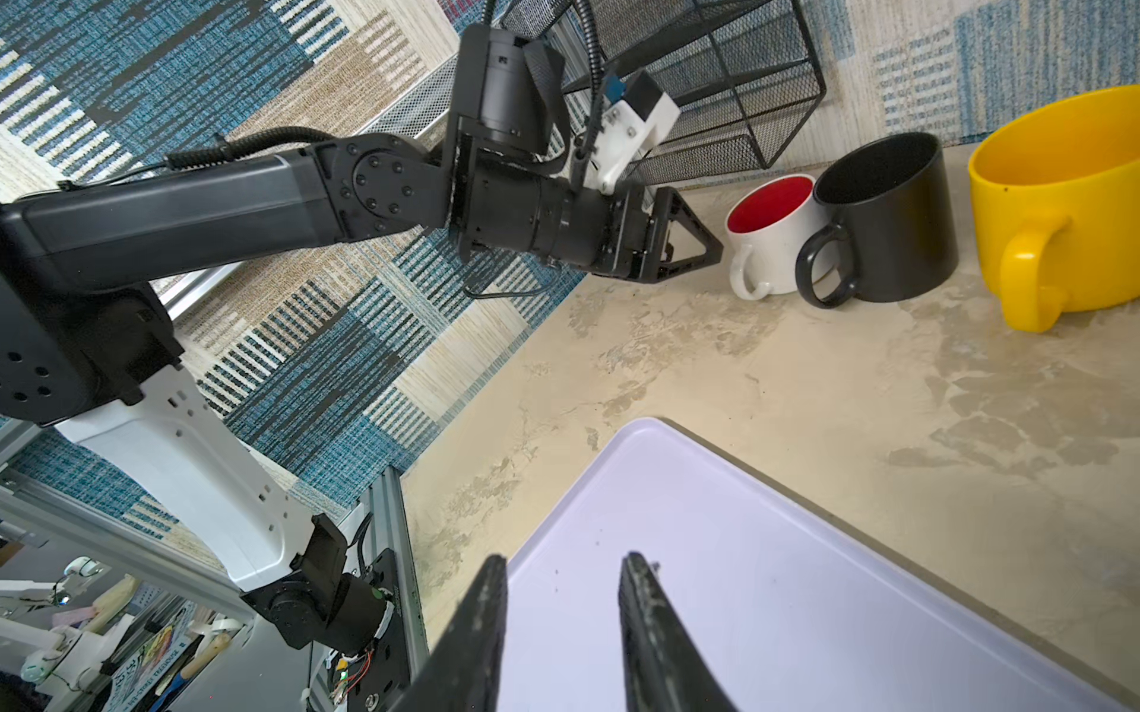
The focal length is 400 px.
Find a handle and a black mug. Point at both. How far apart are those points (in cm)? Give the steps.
Handle: pixel (1031, 300), depth ≈ 22.0 cm
Black mug: pixel (896, 206), depth ≈ 28.5 cm
Offset across the image ≈ 7.3 cm
Depth offset = 28.5 − 22.0 = 6.5 cm
Total distance = √(offset across the image² + depth offset²) = √(7.3² + 6.5²) = 9.8 cm
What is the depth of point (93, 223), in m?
0.233
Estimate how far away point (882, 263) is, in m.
0.316
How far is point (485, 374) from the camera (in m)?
0.798
